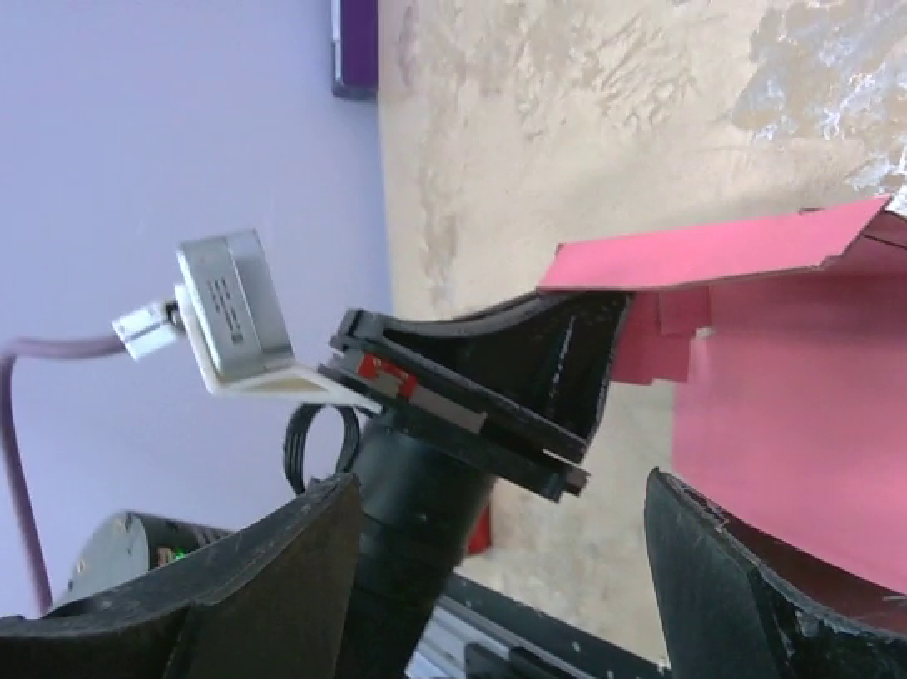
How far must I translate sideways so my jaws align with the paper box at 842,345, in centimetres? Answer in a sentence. Taken left-right from the claw, the paper box at 842,345 is located 12.9 centimetres to the right.
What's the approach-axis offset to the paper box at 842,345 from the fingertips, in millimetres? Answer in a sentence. Projected onto the approach axis, the distance from the fingertips to the paper box at 842,345 comes to 95 millimetres.
